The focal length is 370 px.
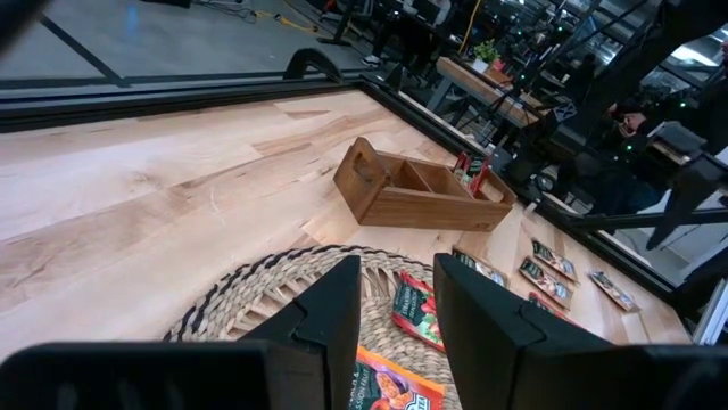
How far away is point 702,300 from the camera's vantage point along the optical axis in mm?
655

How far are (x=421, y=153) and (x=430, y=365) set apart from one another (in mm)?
435

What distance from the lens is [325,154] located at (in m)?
0.47

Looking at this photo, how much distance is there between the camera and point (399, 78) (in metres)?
0.85

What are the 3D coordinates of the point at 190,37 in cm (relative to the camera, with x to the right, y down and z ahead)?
(-133.6, -130.1, 277.7)

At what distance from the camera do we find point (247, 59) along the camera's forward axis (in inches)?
116.68

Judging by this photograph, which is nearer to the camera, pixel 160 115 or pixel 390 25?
pixel 160 115

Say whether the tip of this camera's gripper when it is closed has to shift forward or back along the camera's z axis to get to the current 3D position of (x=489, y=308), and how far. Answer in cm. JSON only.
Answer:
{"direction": "back", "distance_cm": 3.8}

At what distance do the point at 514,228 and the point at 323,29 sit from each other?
4.91 meters

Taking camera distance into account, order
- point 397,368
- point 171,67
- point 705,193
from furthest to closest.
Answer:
point 171,67, point 705,193, point 397,368

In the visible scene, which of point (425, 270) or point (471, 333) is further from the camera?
point (425, 270)

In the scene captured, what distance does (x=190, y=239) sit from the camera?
0.884ft

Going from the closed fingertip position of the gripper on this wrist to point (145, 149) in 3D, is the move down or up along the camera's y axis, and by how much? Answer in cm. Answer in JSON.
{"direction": "up", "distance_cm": 7.0}

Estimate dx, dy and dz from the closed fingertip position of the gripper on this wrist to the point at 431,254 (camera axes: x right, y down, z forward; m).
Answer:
(0.063, 0.032, 0.303)

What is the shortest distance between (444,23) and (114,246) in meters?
3.72

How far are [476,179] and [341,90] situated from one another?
334mm

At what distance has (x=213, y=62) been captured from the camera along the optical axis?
8.644 feet

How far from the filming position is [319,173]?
430 millimetres

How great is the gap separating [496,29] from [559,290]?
325.2 centimetres

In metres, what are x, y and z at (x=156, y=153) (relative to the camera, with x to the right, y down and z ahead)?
(-0.185, -0.049, 0.322)

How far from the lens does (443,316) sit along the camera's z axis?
9.6 centimetres

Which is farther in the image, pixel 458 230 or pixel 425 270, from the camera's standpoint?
pixel 458 230

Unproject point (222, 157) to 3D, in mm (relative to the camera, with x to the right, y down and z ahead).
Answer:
(-142, -50, 363)

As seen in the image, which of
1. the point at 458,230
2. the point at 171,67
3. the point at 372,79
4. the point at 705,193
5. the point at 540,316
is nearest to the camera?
the point at 540,316

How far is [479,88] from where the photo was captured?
185.9 cm

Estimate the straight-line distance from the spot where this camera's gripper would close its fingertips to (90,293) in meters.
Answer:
0.20

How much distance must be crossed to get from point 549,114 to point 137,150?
2.097ft
